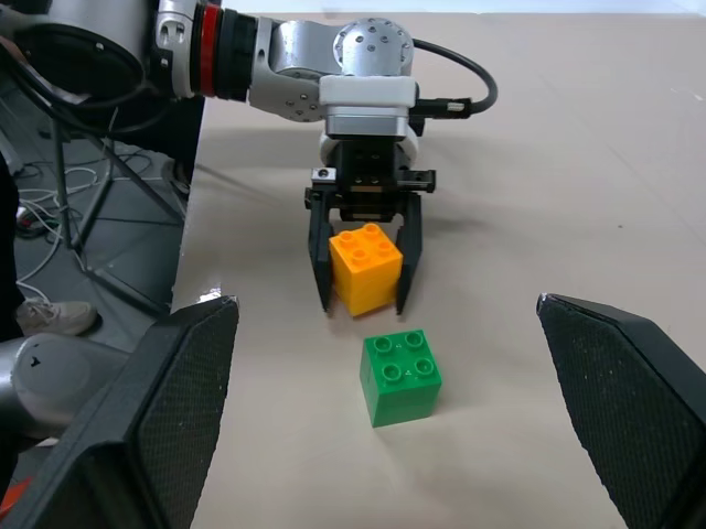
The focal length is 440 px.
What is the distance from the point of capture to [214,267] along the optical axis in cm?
28.9

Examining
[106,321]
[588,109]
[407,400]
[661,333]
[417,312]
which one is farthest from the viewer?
[106,321]

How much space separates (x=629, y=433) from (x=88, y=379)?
403 millimetres

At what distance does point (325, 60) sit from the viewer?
271mm

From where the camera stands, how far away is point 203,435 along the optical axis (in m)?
0.077

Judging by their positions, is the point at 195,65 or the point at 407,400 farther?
the point at 195,65

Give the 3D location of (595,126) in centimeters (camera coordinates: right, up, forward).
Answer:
(25.4, 14.1, 43.8)

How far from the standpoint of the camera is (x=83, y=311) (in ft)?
3.249

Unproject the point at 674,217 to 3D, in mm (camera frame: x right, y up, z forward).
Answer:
(261, 37, 340)

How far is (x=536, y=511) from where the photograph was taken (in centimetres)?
18.9

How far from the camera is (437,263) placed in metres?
0.296

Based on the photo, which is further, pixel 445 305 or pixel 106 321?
pixel 106 321

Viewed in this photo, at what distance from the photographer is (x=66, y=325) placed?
0.976 m

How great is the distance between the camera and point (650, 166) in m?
0.390

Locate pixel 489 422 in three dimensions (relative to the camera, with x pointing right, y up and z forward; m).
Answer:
(0.073, -0.081, 0.221)

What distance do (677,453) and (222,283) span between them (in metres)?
0.254

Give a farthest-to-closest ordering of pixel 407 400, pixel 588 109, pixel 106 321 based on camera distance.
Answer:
pixel 106 321 > pixel 588 109 > pixel 407 400

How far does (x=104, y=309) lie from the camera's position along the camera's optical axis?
3.380ft

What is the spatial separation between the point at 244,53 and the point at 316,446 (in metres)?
0.236

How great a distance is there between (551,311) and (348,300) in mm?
170

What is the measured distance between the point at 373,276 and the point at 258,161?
0.181 metres

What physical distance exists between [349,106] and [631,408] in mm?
198

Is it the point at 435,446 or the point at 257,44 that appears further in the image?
the point at 257,44
